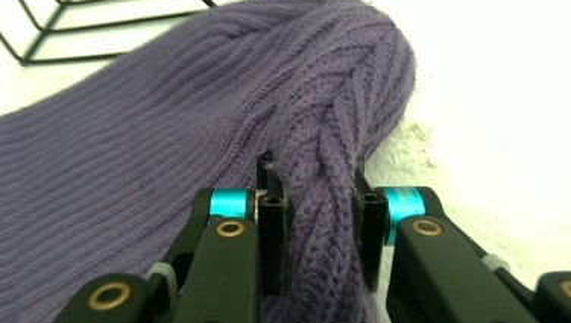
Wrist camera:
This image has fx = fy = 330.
camera depth of the knit near (324, 202) ... 85 millimetres
pixel (196, 307) depth value ... 50 millimetres
camera proximity pixel (359, 310) vs pixel (535, 56) ... Pixel (359, 310)
pixel (418, 15) minus pixel (347, 97) depth ... 66 millimetres
measured distance pixel (202, 238) to the knit near (324, 202) ... 33 millimetres
camera depth of pixel (202, 238) ... 66 millimetres
depth to pixel (201, 213) ... 81 millimetres
